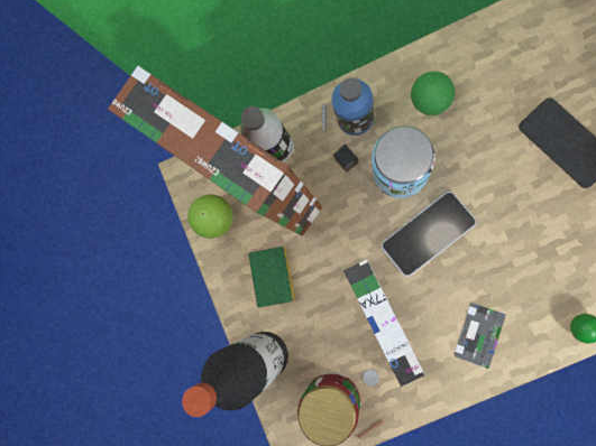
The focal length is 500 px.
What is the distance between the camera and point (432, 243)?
2.535 ft

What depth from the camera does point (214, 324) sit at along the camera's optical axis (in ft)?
5.800

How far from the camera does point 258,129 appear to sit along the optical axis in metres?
0.692

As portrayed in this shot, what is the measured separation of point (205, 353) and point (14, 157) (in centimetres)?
106.4

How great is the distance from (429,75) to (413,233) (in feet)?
0.788

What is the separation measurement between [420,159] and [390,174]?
4.5 cm

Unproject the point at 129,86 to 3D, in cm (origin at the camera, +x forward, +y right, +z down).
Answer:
(55.3, -18.3, -14.8)

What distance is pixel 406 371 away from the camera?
68.3 centimetres

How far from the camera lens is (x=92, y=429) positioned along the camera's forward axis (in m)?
1.800

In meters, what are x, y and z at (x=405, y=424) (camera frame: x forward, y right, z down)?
(0.759, 0.163, 0.305)

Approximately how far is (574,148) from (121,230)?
1542 mm

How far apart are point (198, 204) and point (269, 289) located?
0.568 ft

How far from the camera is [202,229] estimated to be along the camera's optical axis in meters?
0.783

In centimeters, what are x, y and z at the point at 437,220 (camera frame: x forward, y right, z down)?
(77.5, 21.6, -0.4)

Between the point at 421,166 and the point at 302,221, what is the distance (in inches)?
7.40

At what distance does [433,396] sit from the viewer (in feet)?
2.483

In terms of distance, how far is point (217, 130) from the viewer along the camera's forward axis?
53.1 centimetres

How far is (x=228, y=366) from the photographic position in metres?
0.588
